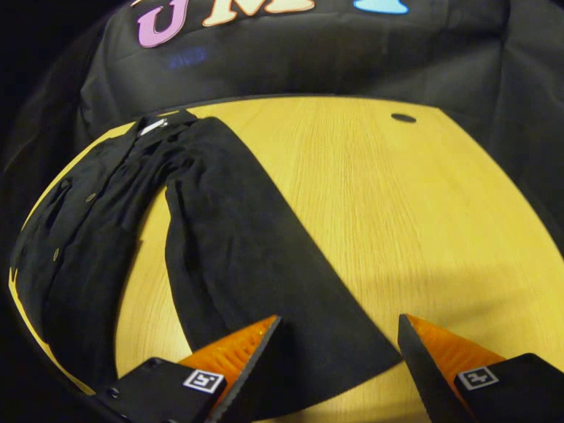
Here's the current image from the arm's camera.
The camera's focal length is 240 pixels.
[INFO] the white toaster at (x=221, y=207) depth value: white toaster not visible
[INFO] pixel of the sleeve: (x=240, y=247)
[INFO] real distance the table at (x=430, y=203) to the surface at (x=149, y=177): 0.364 m
